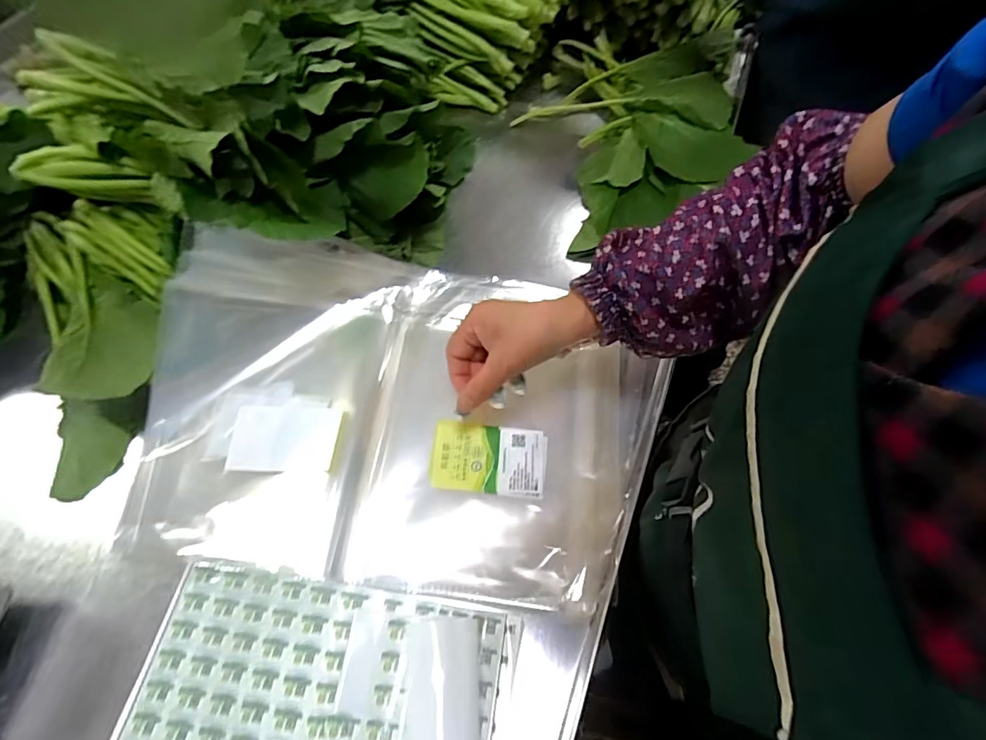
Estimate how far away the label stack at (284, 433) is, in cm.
44.8
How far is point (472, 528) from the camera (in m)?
0.455
